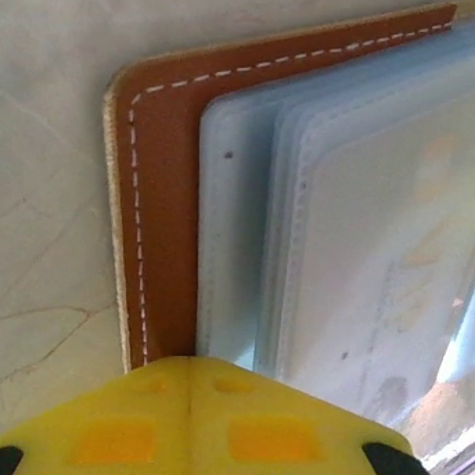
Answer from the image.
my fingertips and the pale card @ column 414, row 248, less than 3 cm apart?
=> No
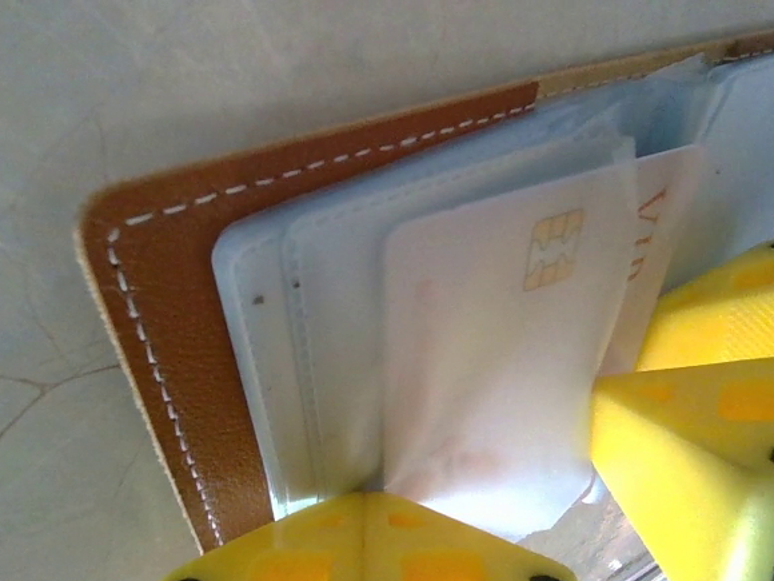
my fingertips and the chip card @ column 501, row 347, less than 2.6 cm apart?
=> No
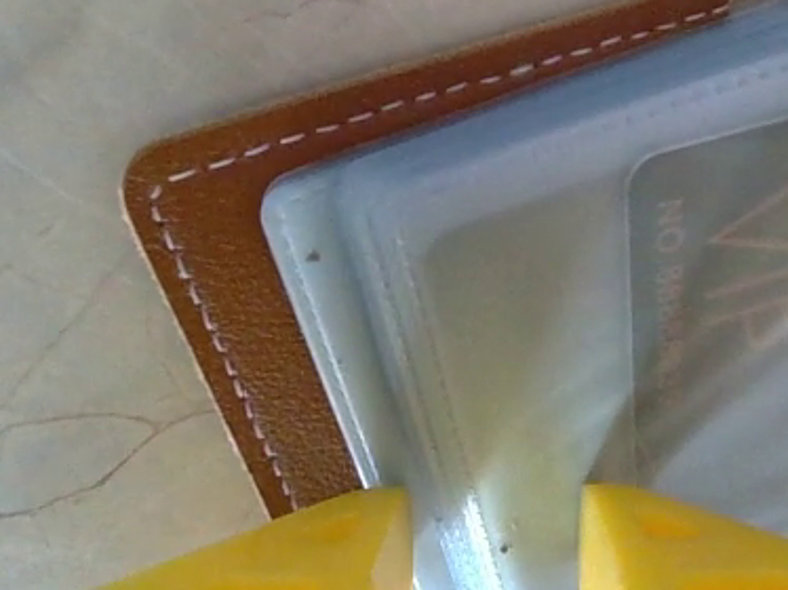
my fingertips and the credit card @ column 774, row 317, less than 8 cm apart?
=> Yes
